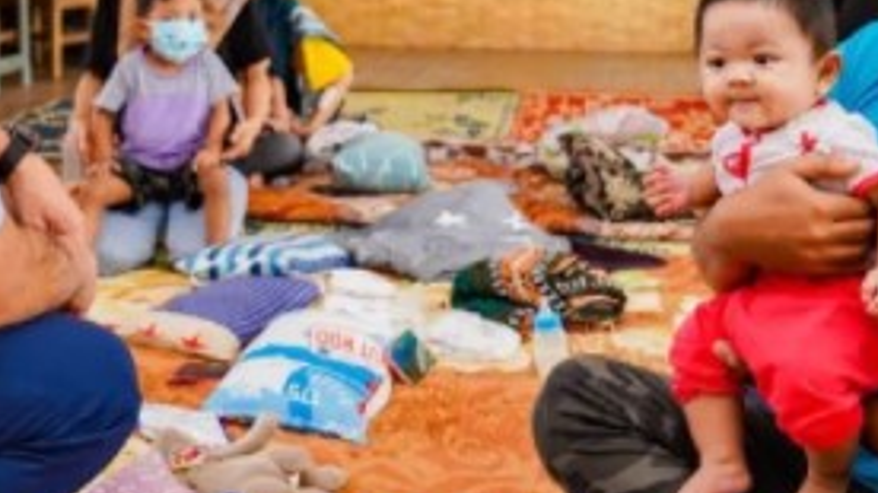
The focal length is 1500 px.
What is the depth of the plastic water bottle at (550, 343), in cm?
305.7
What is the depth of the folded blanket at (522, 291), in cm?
328.3
